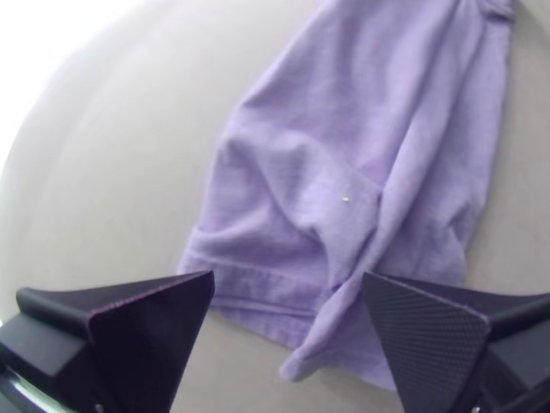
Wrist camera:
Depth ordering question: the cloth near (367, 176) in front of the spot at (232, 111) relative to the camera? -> yes
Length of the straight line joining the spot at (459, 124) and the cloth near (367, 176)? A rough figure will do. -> 10 cm
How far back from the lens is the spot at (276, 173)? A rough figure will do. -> 15 cm
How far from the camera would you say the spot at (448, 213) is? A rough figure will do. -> 14 cm
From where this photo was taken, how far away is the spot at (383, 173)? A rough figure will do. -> 15 cm
